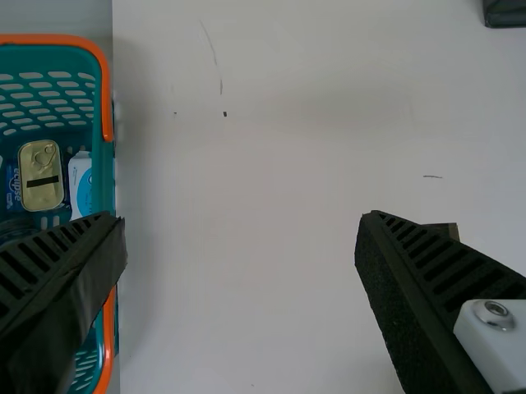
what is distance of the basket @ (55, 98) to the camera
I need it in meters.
0.42
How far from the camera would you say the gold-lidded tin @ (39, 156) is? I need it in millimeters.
446
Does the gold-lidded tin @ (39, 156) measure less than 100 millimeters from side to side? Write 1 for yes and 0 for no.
1
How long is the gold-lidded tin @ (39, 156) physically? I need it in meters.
0.10
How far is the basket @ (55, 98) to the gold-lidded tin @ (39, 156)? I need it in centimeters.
9
